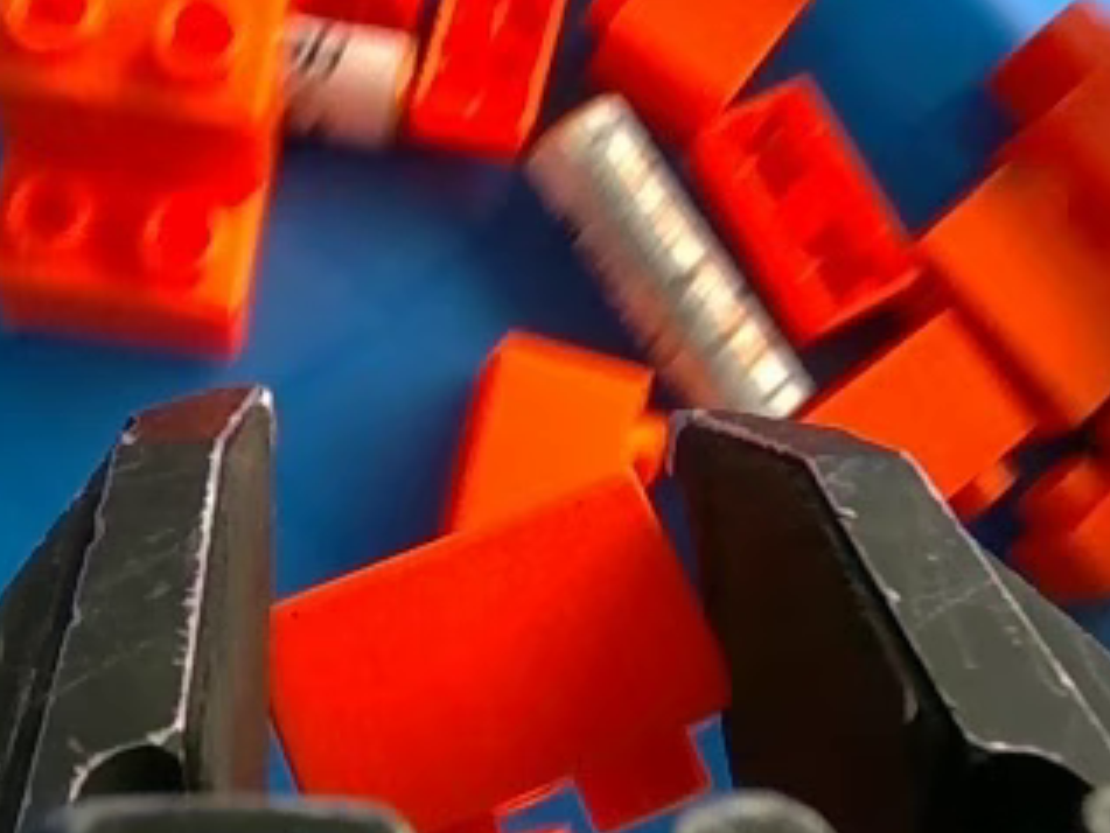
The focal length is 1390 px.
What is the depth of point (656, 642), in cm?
10.4
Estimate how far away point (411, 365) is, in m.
0.18
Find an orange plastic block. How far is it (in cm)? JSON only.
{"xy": [688, 29], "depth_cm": 18.5}
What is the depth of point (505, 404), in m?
0.17
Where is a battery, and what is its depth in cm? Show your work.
Location: (681, 292)
Endpoints: (618, 305), (717, 239)
Span in the image = √((717 − 618)² + (305 − 239)²) = 119 px
Physical span ≈ 1.5 cm
Depth = focal length × physical span ÷ span in the image = 1390 × 1.5 ÷ 119 = 17.5 cm
